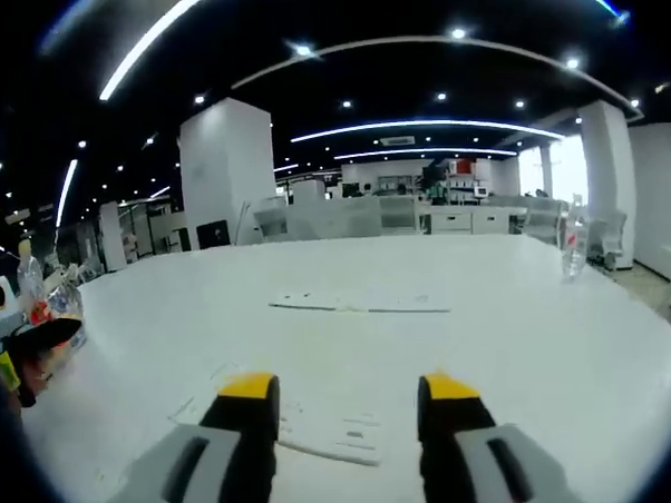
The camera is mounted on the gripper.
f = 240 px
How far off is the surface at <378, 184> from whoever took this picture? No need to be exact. 18 feet
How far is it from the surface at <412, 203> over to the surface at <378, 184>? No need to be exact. 13 feet
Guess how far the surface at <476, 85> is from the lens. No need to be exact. 8 feet
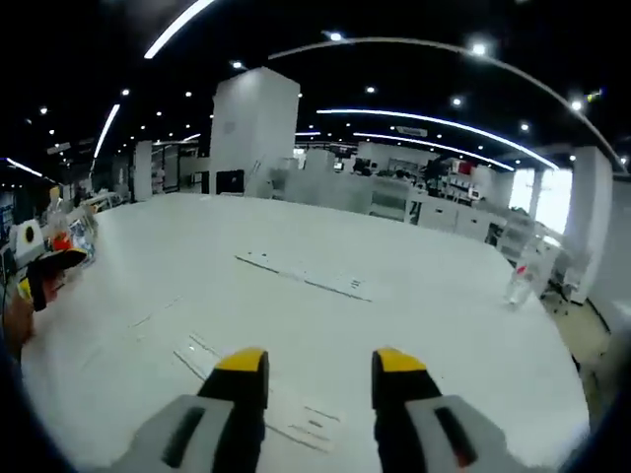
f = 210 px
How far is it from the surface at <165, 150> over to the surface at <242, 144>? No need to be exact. 10 feet
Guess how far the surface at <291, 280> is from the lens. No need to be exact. 1 foot
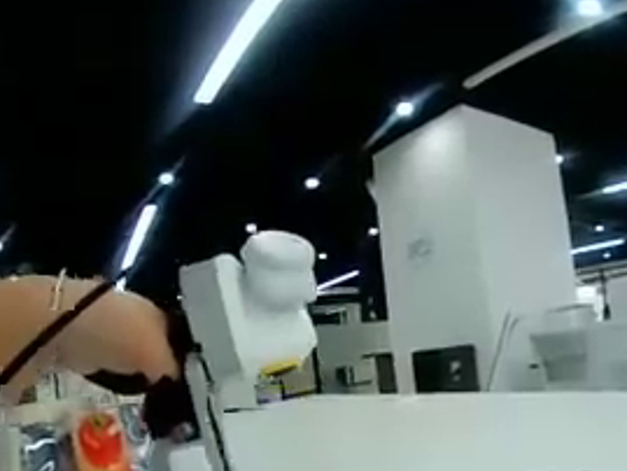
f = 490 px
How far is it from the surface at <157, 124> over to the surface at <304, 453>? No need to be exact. 11 feet
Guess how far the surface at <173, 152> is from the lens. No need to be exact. 13 feet
